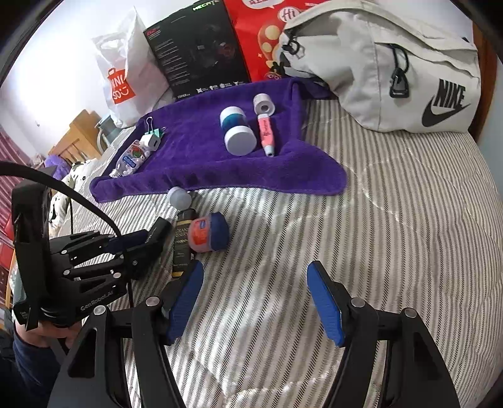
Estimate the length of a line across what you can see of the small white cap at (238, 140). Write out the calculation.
Real size ≈ 3.6 cm
Endpoints: (226, 147), (254, 133)
Size in pixels = √((254 − 226)² + (147 − 133)²) = 31 px
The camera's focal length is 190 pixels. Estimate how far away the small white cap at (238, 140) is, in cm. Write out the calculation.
Depth = focal length × real size ÷ size in pixels = 190 × 3.6 ÷ 31 = 22.1 cm
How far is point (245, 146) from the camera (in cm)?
21.9
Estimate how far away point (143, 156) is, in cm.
28.2
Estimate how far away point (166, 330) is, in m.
0.061
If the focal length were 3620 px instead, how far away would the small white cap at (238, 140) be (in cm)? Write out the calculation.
Depth = focal length × real size ÷ size in pixels = 3620 × 3.6 ÷ 31 = 420.4 cm
